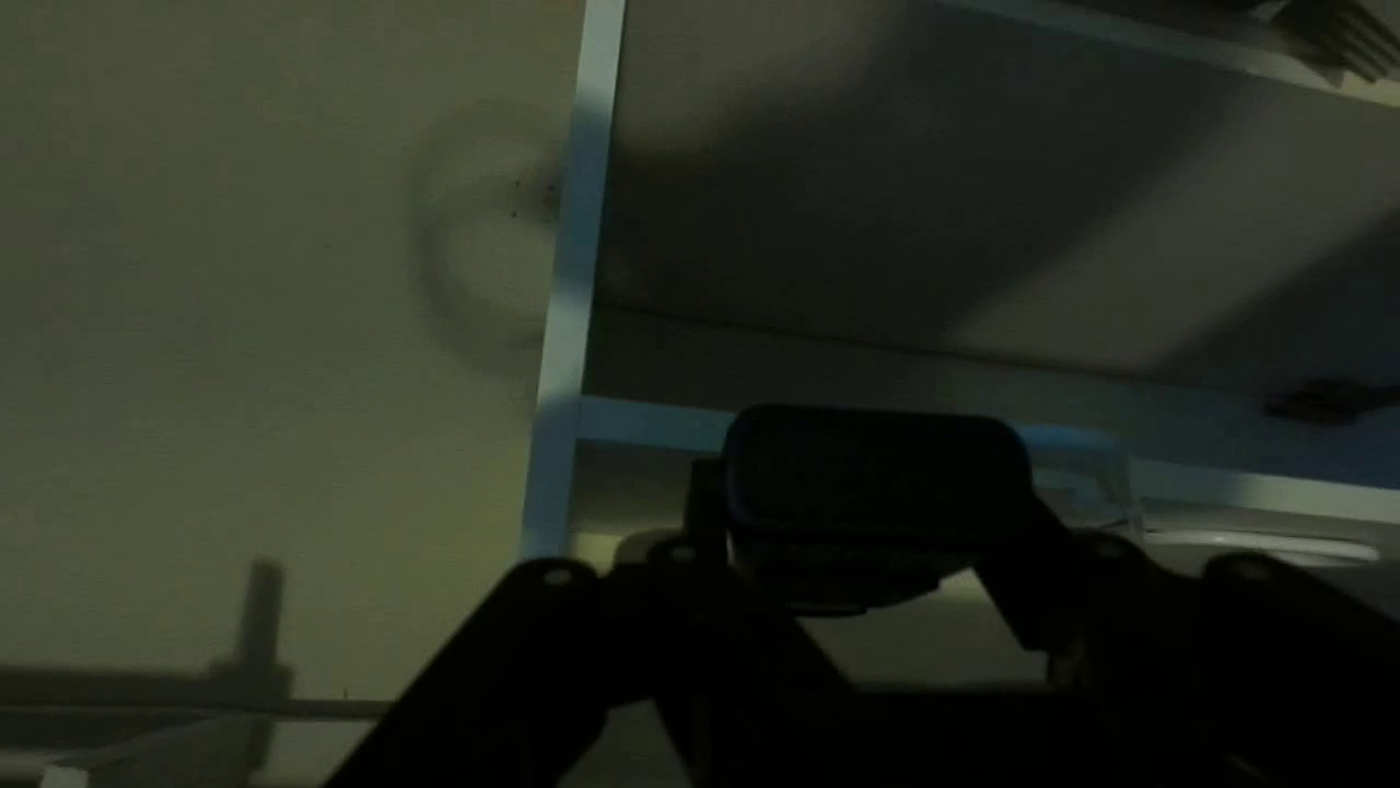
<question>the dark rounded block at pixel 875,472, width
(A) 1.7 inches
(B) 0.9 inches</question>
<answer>B</answer>
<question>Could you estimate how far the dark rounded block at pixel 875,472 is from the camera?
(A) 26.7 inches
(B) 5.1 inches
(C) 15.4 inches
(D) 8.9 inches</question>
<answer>B</answer>
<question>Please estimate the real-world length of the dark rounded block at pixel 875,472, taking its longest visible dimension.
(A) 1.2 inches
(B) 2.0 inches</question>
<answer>B</answer>
